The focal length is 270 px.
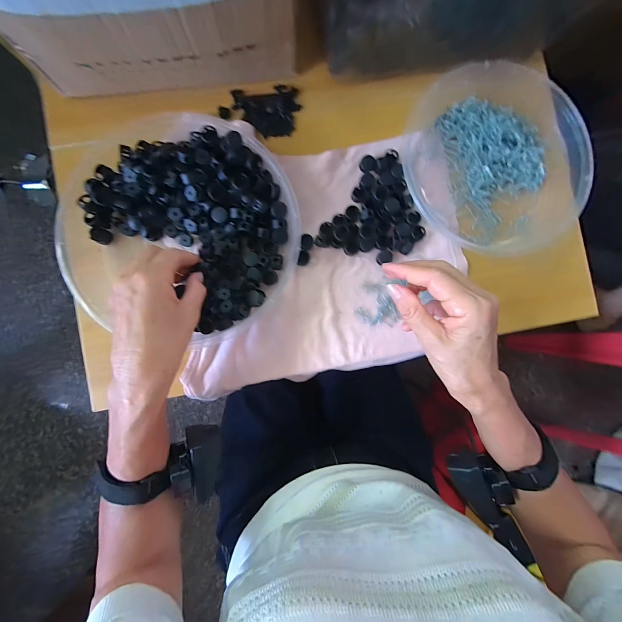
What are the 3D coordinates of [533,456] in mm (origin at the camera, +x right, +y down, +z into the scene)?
(201, 132, 245)

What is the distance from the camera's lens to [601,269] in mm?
790

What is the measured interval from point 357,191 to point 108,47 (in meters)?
0.268

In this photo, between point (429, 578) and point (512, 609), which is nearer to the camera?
point (512, 609)

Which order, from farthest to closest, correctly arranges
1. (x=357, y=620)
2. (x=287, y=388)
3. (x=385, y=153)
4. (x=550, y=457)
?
(x=287, y=388) → (x=385, y=153) → (x=550, y=457) → (x=357, y=620)

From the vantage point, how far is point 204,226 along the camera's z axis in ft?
0.943

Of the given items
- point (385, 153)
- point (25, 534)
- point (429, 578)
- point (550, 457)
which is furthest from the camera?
point (25, 534)

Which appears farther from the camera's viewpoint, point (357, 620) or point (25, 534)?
point (25, 534)

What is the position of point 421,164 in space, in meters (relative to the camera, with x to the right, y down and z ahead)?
(0.129, -0.171, 0.316)

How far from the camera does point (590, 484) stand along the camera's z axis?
0.809 meters

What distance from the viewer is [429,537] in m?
0.223

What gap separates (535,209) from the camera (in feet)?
1.050

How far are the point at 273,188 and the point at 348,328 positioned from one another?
0.557 feet

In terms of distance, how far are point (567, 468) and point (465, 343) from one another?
1.074 meters

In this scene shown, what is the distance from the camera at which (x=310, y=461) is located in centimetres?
42.0

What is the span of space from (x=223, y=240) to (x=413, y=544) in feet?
1.074

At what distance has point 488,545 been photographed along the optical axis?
0.734 feet

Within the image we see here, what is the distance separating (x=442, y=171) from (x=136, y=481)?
1.440 feet

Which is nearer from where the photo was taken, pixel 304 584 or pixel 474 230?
pixel 304 584

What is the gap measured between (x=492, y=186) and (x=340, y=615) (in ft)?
1.358

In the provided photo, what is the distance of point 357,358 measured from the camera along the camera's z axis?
307 millimetres

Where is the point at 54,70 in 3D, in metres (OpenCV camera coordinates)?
(-0.256, -0.240, 0.270)

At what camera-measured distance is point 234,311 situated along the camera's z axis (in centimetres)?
27.6
